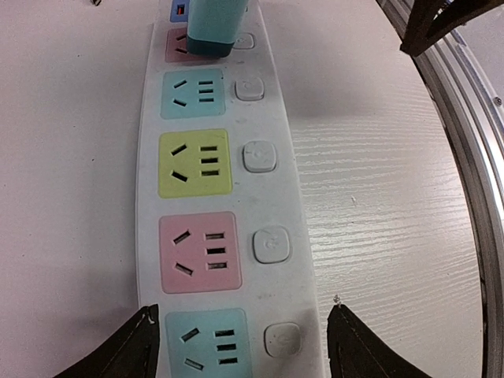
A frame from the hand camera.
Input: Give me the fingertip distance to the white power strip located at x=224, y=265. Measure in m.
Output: 0.025
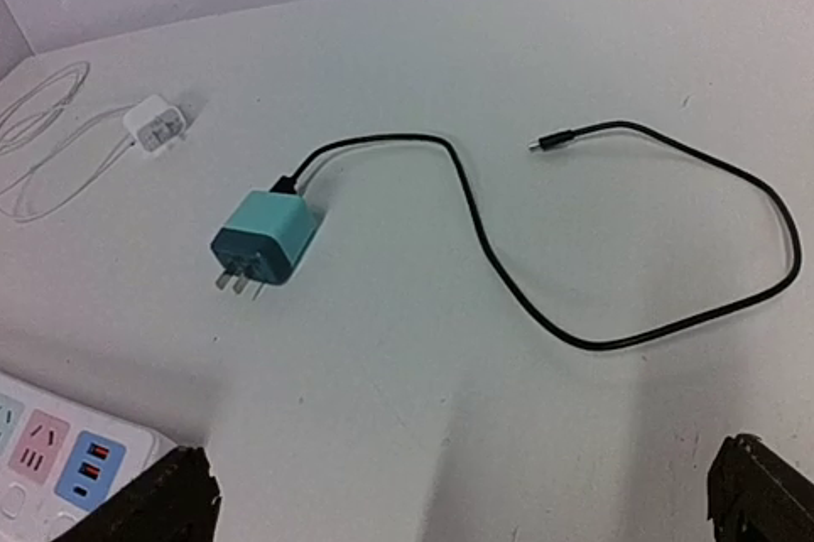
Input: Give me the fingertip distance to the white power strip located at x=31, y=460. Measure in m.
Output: 0.238
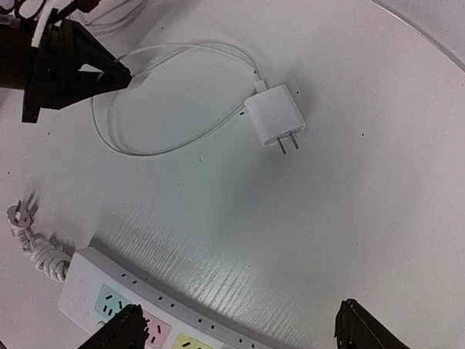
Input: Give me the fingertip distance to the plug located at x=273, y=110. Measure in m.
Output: 0.180
